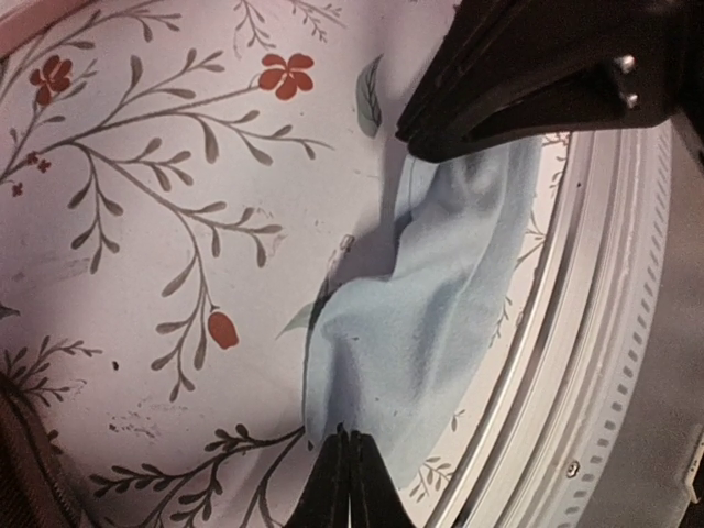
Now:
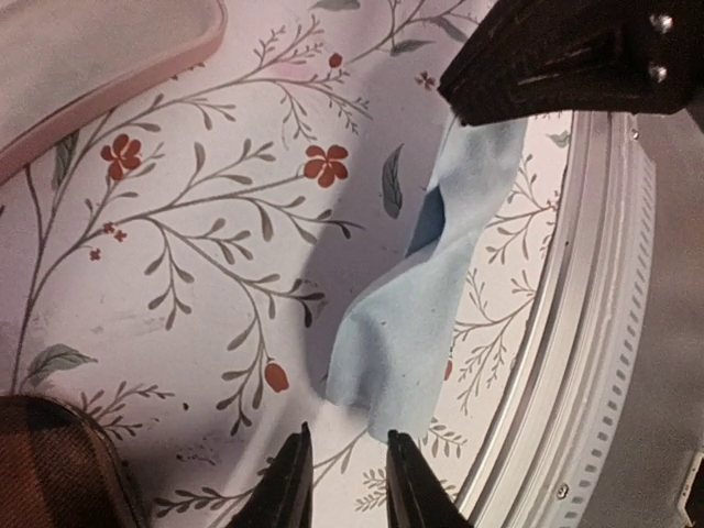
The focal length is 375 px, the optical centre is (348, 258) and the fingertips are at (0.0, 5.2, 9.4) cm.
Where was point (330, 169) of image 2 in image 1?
[291, 80]
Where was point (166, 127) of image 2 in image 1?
[101, 42]
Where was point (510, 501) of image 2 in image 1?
[515, 480]
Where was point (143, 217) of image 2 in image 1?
[69, 142]
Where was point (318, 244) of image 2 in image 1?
[274, 165]
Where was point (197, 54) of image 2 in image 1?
out of view
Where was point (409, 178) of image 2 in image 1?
[389, 93]
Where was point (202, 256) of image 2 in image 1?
[134, 183]
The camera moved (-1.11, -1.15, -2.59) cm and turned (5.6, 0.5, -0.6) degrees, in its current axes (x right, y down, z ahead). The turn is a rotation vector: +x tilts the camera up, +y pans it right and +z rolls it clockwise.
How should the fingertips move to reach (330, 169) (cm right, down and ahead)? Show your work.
Same point in image 1: (291, 80)
Lens distortion: too large to triangulate
Depth by eye ≈ 13.6 cm
Right of the camera = (x - centre x) × depth / focal length = (330 - 348) × 13.6 / 375 = -0.7 cm
Down from the camera = (y - centre y) × depth / focal length = (169 - 258) × 13.6 / 375 = -3.2 cm
From the fingertips = (right, down, depth) - fingertips = (-0.7, -3.2, 13.6) - (0.0, 5.2, 9.4) = (-0.7, -8.4, 4.2) cm
Is that point where the fingertips would close? no
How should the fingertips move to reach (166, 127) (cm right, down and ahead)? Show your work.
Same point in image 1: (101, 42)
Lens distortion: too large to triangulate
Depth by eye ≈ 11.4 cm
Right of the camera ≈ -6.3 cm
Down from the camera ≈ -4.5 cm
From the fingertips = (right, down, depth) - fingertips = (-6.3, -4.5, 11.4) - (0.0, 5.2, 9.4) = (-6.3, -9.7, 2.0) cm
Is that point where the fingertips would close? no
